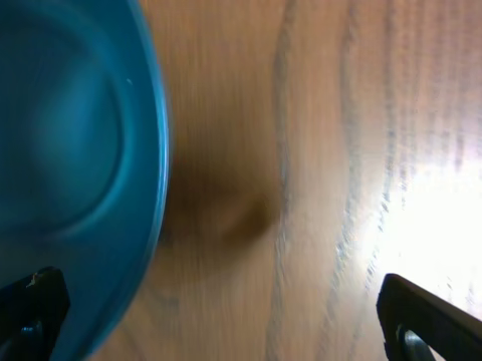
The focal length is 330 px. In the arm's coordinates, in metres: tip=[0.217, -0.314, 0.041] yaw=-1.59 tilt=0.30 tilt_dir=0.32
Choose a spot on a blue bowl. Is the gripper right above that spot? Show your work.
Blue bowl: pixel (34, 136)
Spot straight below the gripper: (230, 240)
Error right in the picture: about -0.088 m
Error up in the picture: about 0.045 m
Picture right, in the arm's axes = (cos(yaw), sin(yaw)) = (cos(-1.59), sin(-1.59)) = (-0.019, -1.000)
Picture up, in the arm's axes = (-sin(yaw), cos(yaw)) = (1.000, -0.019)
Move = error right * picture right + error up * picture up = -0.088 * (-0.019, -1.000) + 0.045 * (1.000, -0.019) = (0.047, 0.087) m
Goal = tip + move = (0.217, -0.314) + (0.047, 0.087) = (0.264, -0.227) m
Length of the move = sqrt(0.047^2 + 0.087^2) = 0.099 m
Lined up (within 0.02 m)? 0.099 >= 0.02, so no
